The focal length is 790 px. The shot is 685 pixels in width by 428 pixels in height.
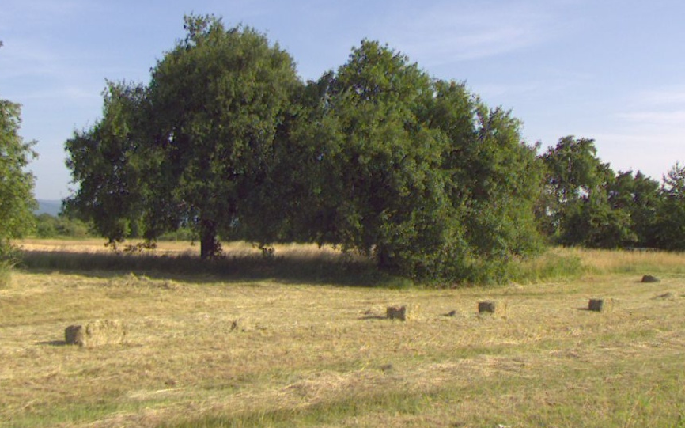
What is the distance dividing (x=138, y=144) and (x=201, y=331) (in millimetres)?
22147

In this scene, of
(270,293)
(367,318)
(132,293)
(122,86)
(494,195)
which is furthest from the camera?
(122,86)

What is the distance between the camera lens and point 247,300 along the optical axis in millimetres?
22007

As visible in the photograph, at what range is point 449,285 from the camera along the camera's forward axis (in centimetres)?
3183

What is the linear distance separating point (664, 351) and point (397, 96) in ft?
67.7

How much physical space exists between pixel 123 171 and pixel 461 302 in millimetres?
17258

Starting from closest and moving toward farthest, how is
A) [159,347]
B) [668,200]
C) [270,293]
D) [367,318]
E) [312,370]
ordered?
1. [312,370]
2. [159,347]
3. [367,318]
4. [270,293]
5. [668,200]

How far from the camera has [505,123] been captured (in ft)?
109

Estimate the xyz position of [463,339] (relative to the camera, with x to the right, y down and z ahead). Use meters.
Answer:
(2.24, 2.27, 14.85)

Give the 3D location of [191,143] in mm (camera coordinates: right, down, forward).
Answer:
(-6778, -3025, 34946)

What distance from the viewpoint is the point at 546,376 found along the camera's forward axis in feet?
37.4

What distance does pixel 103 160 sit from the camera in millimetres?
34926

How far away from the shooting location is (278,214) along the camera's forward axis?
1308 inches

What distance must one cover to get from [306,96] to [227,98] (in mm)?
3756

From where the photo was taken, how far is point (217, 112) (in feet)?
116

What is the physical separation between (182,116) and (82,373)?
26.8 metres

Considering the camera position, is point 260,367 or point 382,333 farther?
point 382,333

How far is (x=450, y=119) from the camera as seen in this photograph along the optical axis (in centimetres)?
3392

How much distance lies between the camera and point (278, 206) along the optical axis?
32912 mm

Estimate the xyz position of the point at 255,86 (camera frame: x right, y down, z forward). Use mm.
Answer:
(-3812, -5305, 34147)

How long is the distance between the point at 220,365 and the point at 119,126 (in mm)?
25697

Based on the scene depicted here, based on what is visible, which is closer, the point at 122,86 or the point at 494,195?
the point at 494,195

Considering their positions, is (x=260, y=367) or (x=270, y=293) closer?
(x=260, y=367)
